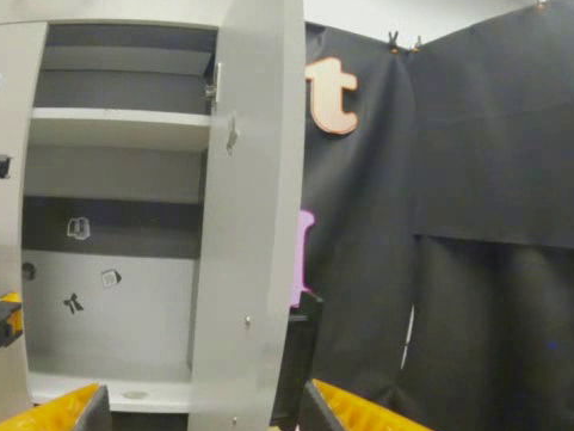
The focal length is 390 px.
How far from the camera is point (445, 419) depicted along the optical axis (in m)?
0.98

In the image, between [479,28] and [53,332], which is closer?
[53,332]

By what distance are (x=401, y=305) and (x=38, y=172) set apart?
1125 mm

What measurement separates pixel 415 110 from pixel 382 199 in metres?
0.39

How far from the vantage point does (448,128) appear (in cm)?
113.0

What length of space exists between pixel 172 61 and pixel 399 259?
94.3cm

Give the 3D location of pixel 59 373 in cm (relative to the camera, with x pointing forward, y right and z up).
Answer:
(51.0, -37.3, -30.2)

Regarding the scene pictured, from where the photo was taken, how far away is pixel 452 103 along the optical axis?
112.1 cm

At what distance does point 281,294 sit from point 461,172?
3.467 feet

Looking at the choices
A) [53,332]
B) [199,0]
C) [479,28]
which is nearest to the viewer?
[199,0]

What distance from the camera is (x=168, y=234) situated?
692 mm

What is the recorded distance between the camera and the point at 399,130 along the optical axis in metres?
1.23

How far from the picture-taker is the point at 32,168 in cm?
59.9

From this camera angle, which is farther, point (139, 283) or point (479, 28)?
point (479, 28)

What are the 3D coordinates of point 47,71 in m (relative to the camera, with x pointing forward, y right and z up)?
(0.586, -0.439, 0.333)

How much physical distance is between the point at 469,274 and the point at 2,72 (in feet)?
3.89

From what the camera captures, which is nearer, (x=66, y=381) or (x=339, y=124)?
(x=66, y=381)

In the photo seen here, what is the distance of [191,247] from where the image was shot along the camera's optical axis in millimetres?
707

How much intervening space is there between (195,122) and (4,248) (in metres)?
0.29

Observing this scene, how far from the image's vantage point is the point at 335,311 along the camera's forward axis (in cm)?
113.5

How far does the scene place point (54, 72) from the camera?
592 millimetres

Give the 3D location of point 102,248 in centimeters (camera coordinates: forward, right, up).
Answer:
(64.9, -34.1, -6.8)

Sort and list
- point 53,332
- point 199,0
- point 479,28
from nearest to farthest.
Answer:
point 199,0 → point 53,332 → point 479,28
